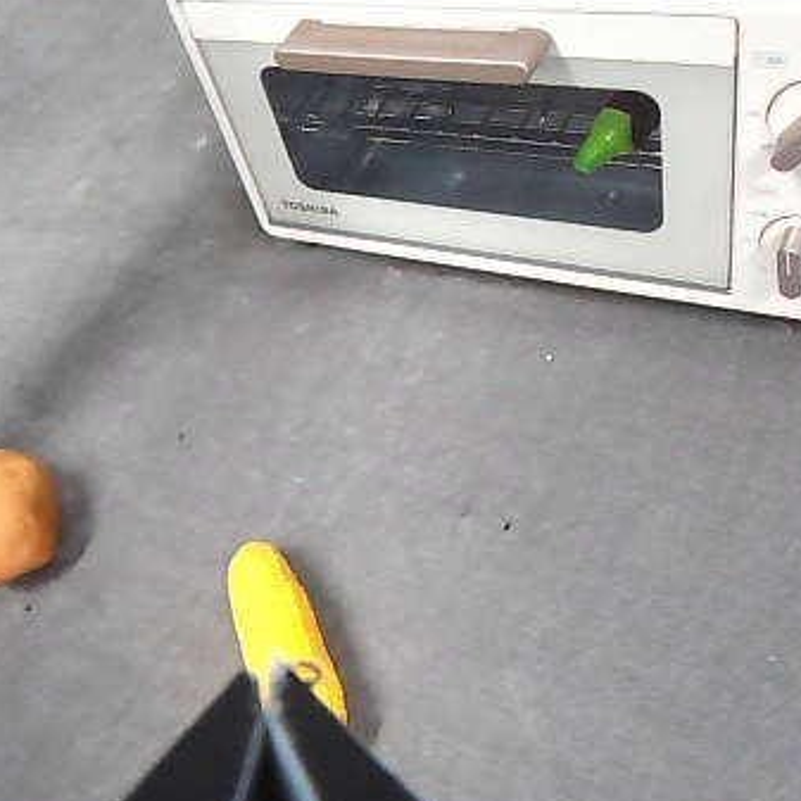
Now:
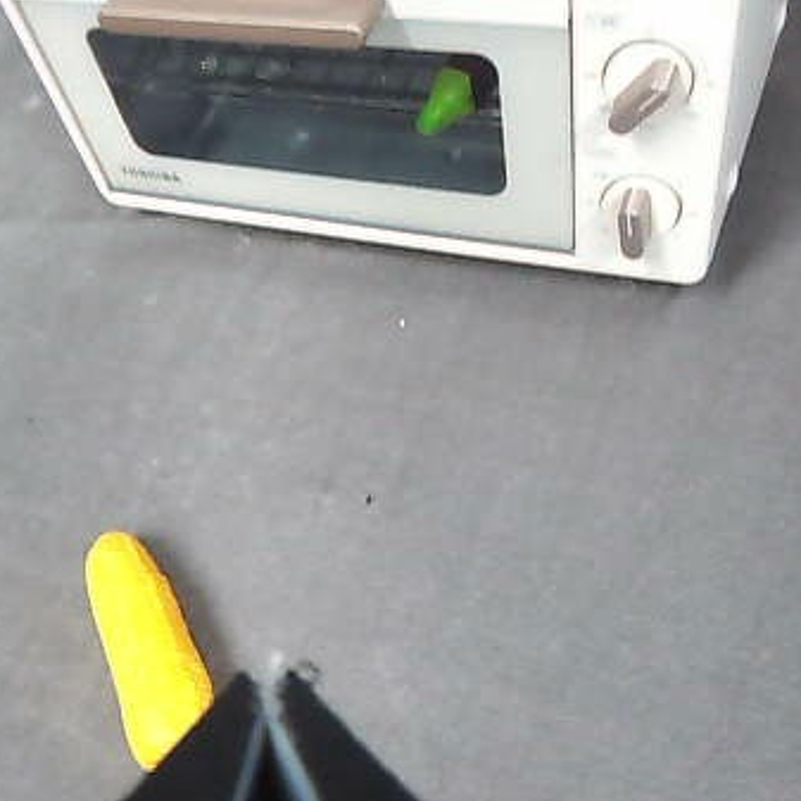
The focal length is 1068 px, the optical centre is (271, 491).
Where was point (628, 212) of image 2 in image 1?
[787, 250]
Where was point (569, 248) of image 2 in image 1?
[724, 286]
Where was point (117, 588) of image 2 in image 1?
[257, 595]
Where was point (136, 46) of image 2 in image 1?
[306, 86]
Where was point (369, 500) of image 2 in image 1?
[507, 526]
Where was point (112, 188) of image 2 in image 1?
[272, 222]
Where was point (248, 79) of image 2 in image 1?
[409, 119]
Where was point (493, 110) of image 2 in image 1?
[652, 149]
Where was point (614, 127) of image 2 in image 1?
[777, 165]
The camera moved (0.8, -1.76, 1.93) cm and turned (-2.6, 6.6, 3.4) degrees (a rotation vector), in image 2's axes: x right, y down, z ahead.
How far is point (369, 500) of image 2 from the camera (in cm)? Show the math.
Match in image 1: (507, 526)
Lens distortion: small
Without the rotation = (507, 526) rotated by (2.6, -6.6, -3.4) degrees = (381, 467)
Shift in y = 467 - 500 = -33 px
Pixels from centre = 467 - 491 = -24 px
Depth = (focal length × move down - pixels from centre × move ahead) / shift = (1068 × (-1.76) - (-24) × 1.93) / (-33) = (-1879.68 - (-46.32)) / (-33) = -1833.36 / (-33) = 55.6 cm
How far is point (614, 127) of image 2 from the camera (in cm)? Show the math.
Match in image 1: (777, 165)
Lens distortion: small
Without the rotation = (777, 165) rotated by (2.6, -6.6, -3.4) degrees = (619, 102)
Shift in y = 102 - 127 = -25 px
Pixels from centre = 102 - 491 = -389 px
Depth = (focal length × move down - pixels from centre × move ahead) / shift = (1068 × (-1.76) - (-389) × 1.93) / (-25) = (-1879.68 - (-750.77)) / (-25) = -1128.91 / (-25) = 45.2 cm
